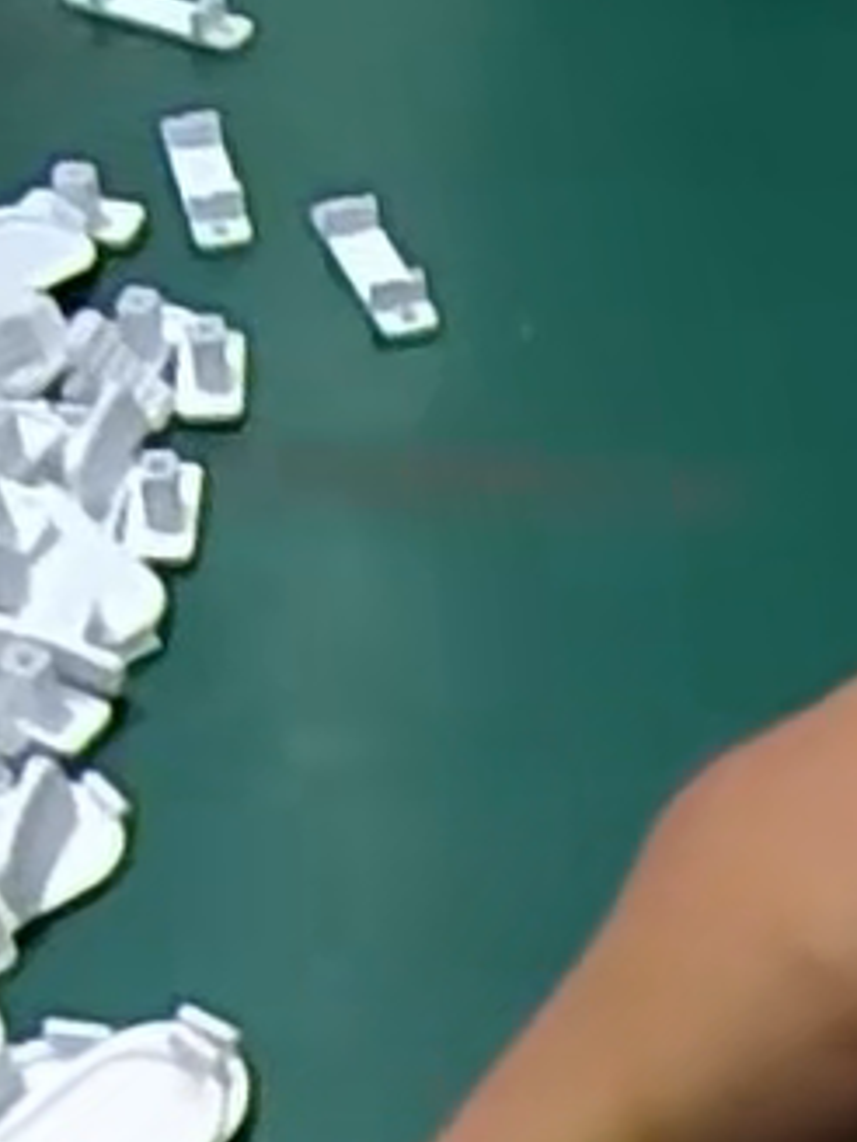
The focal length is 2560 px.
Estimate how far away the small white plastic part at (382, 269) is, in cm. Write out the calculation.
Endpoints: (333, 196), (422, 341)
Physical size ≈ 2.8 cm
Apparent size = sqrt((422 - 333)^2 + (341 - 196)^2) = 170 px
Depth = focal length * physical size / apparent size = 2560 * 2.8 / 170 = 42.2 cm
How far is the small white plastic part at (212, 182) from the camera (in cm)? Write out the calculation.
Endpoints: (184, 111), (229, 253)
Physical size ≈ 2.5 cm
Apparent size = sqrt((229 - 184)^2 + (253 - 111)^2) = 149 px
Depth = focal length * physical size / apparent size = 2560 * 2.5 / 149 = 43.0 cm
